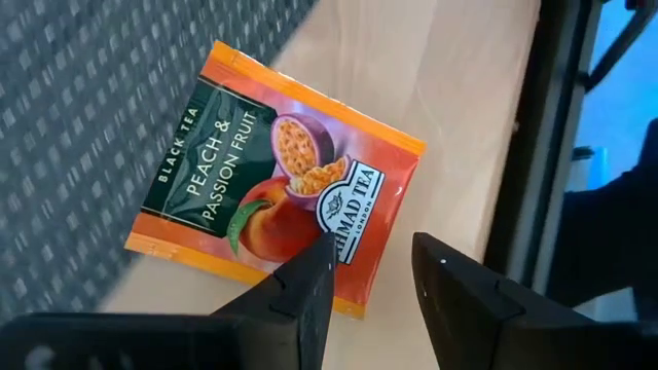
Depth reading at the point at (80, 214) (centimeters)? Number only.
9.6

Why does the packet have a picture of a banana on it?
It doesn't show a banana; the fruits pictured are a peach and passion fruit.

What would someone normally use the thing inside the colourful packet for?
It is normally steeped in hot water to make a cup of tea.

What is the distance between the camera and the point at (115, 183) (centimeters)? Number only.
9.9

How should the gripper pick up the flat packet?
Gently pinch it by an edge.

